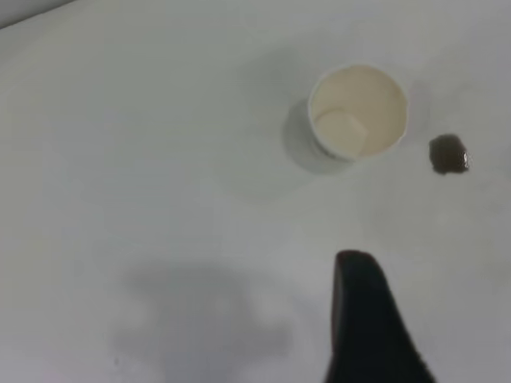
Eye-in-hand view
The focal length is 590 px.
<question>I'm curious how wide the stain @ (448,151) is. Give it in centimetres. Just the number.</question>
<answer>3.9</answer>
<question>Compute the depth of the stain @ (448,151) in camera coordinates. Give it in centimetres. Just the number.</question>
<answer>62.8</answer>
